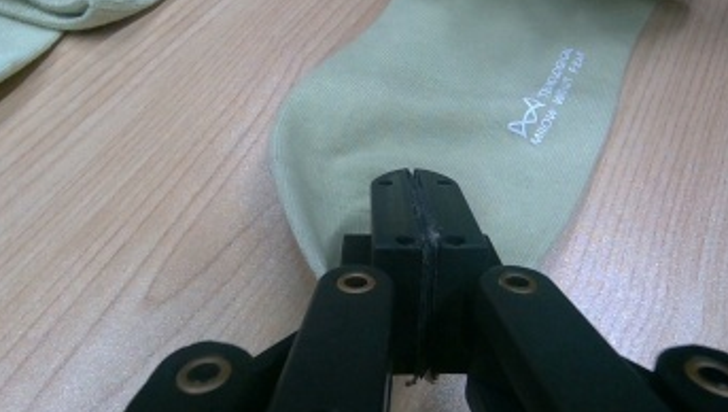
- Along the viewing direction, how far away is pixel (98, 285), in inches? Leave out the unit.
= 4.3
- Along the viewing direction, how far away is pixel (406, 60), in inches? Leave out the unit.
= 4.9
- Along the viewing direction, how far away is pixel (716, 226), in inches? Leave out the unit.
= 4.6
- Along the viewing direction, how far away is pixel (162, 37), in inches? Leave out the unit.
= 5.8
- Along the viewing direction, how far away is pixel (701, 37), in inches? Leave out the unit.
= 5.8
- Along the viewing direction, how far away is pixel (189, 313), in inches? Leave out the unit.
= 4.1
